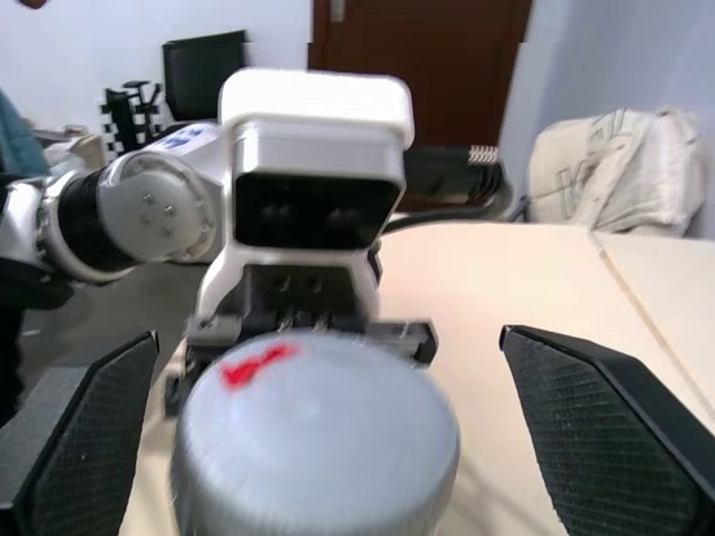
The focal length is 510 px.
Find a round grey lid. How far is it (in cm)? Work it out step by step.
Location: (316, 436)
Edges: (179, 436), (457, 436)
Span in pixels = 457 - 179 = 278 px
Physical span ≈ 4.3 cm
Depth = focal length · physical span / span in pixels = 510 · 4.3 / 278 = 7.9 cm
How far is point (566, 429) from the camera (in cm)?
8.1
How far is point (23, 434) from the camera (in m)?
0.063
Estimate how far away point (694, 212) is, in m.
0.966
